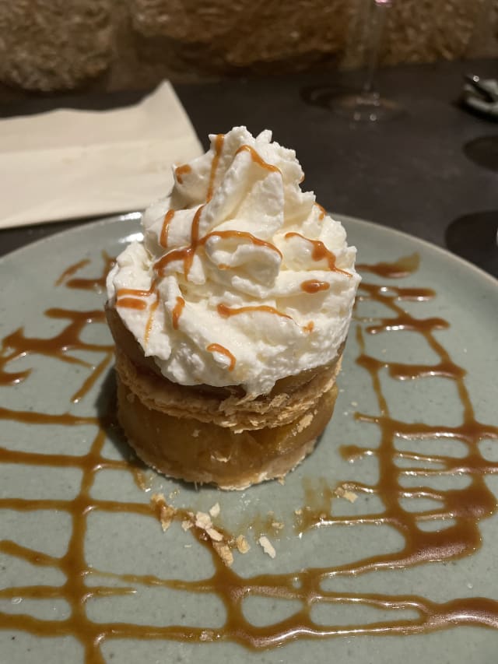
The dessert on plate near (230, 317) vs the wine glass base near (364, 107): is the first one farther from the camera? No
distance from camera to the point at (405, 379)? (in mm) The point at (405, 379) sits about 380 mm away.
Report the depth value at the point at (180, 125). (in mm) About 532 mm from the camera.
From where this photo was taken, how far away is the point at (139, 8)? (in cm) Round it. Depth: 56 cm.
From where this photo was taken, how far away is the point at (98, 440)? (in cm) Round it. Approximately 35 cm.
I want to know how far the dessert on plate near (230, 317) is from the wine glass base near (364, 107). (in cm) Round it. Close to 36 cm.
